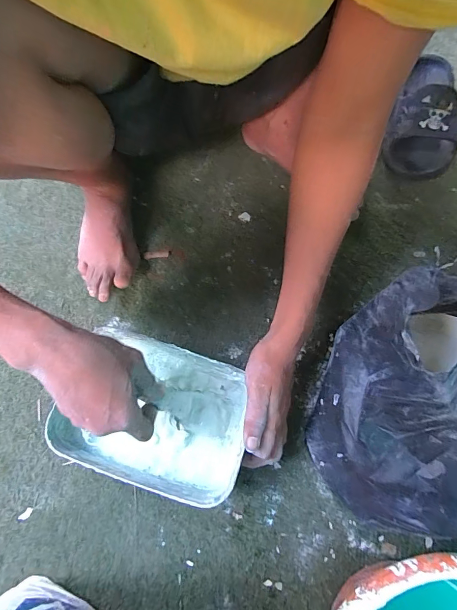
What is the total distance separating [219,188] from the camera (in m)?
0.541

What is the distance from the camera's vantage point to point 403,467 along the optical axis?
0.330m

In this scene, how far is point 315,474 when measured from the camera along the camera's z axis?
0.415 meters

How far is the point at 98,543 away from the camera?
0.386 metres

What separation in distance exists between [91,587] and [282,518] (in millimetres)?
219

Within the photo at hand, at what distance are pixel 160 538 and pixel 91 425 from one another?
205 millimetres

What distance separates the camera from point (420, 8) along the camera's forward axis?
0.211 meters

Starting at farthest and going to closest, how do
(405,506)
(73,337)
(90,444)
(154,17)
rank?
(90,444), (405,506), (73,337), (154,17)

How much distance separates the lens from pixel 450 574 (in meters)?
0.259

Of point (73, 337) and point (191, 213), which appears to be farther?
point (191, 213)

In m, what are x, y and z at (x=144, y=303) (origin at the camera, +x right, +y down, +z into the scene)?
(-0.116, -0.002, 0.478)

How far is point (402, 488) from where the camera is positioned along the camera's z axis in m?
0.331

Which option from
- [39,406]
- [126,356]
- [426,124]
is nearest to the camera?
[126,356]

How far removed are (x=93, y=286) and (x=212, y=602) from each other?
38.9 centimetres

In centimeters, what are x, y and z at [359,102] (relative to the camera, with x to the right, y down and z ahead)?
(10.6, -16.6, 29.1)

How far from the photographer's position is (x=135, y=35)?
0.188 metres

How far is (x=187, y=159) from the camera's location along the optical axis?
54.2 cm

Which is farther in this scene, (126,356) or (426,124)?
(426,124)

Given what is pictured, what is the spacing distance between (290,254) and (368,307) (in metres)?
0.090

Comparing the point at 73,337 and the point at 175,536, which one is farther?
the point at 175,536

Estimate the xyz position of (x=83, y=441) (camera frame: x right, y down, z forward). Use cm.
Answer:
(-15.7, 14.7, 37.4)

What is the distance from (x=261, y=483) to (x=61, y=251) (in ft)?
1.343

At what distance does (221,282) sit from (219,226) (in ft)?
0.296
